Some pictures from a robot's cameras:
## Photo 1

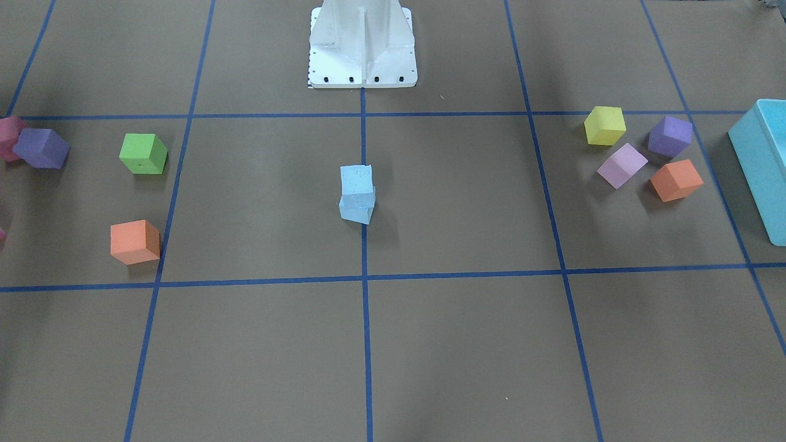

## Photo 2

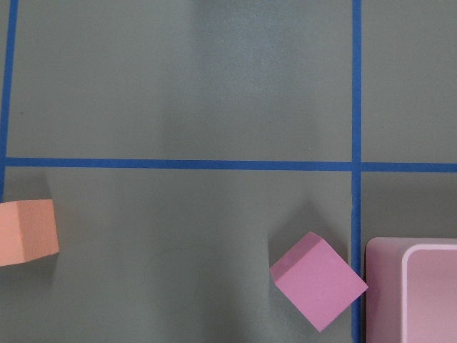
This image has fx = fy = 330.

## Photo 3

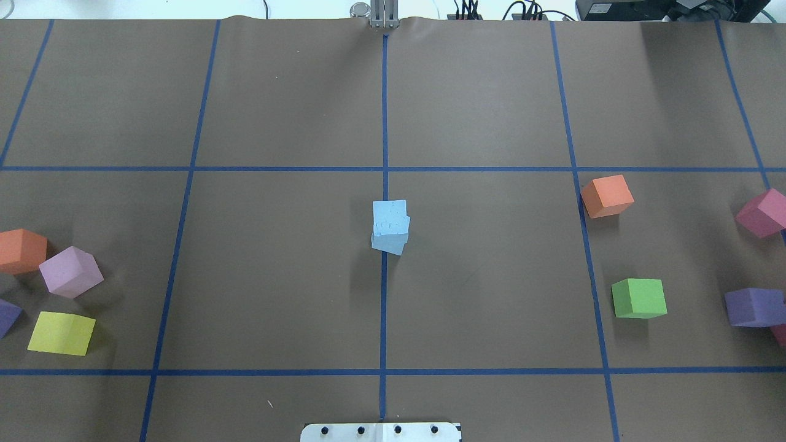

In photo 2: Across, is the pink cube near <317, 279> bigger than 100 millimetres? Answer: no
